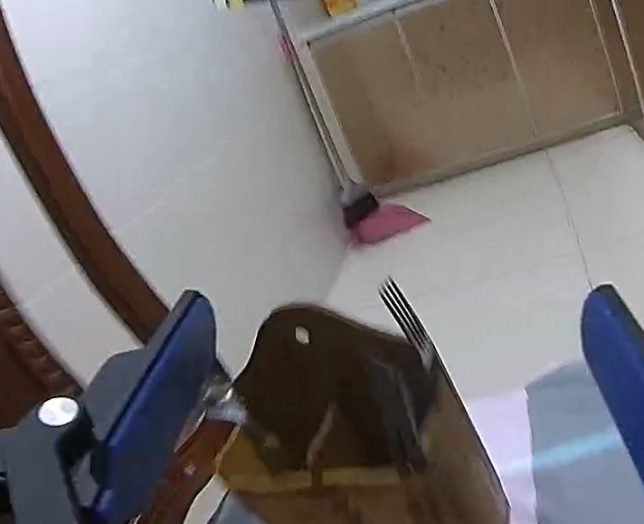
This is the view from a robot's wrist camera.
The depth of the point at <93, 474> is 0.08 m.
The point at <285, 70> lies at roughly 1.93 m from the camera.
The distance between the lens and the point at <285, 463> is 0.36 m.
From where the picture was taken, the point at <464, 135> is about 2.17 m away.
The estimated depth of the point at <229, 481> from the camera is 0.33 m.
